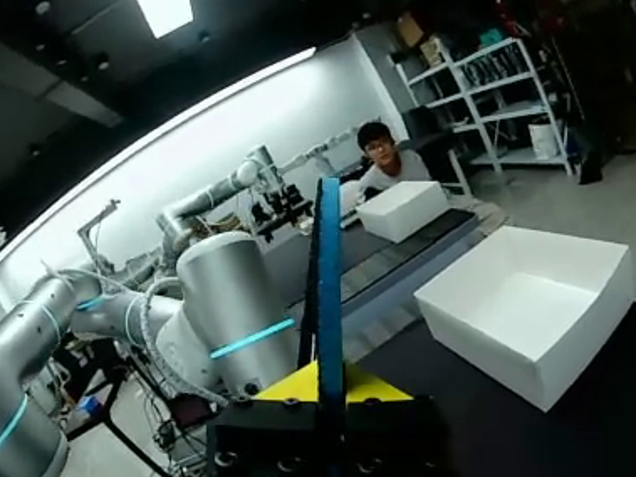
[INFO] pixel (618,209) distance from viewpoint (metres): 1.88
[INFO] distance camera to pixel (143,138) (metres): 4.07
[INFO] closer to camera (pixel (96,419) vs pixel (140,49)): pixel (96,419)
[INFO] sensor-to-pixel (59,249) distance (metres): 4.11
